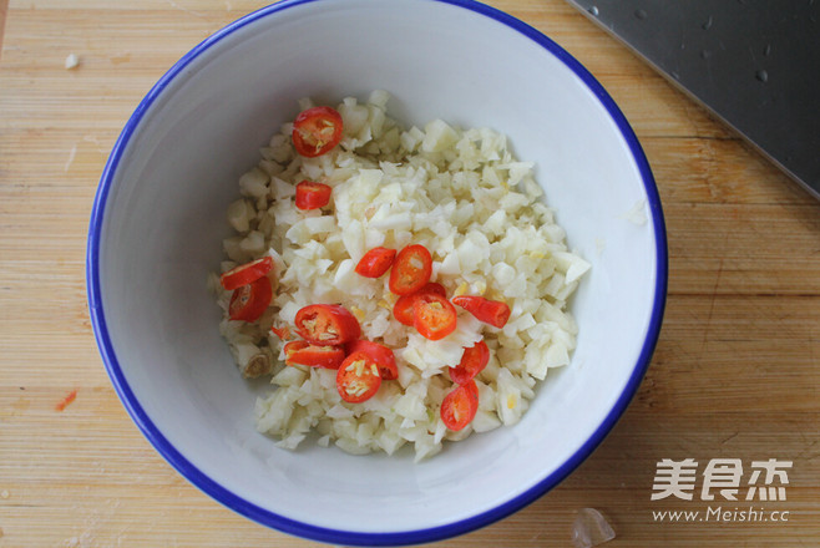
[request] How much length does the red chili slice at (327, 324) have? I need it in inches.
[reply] 0.5 inches.
